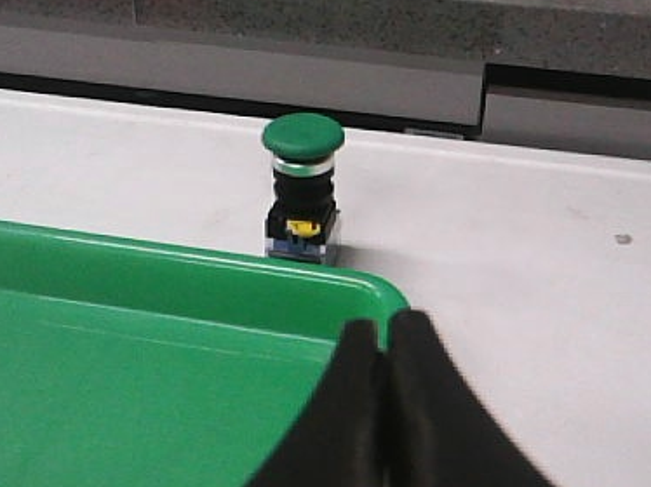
1. how far left or right do the fingers have to go to be in line with the green tray at (53, 400)
In inches, please. A rough figure will do. Spell it out.
five inches left
2. fingertips to the green tray at (53, 400), forward component along the approach axis only in inches? A rough figure will do. Spell it out.
seven inches
3. how far in front of the tool tip is the green button at (303, 136), along the approach
In inches, please. A rough figure will do. Spell it out.
eleven inches
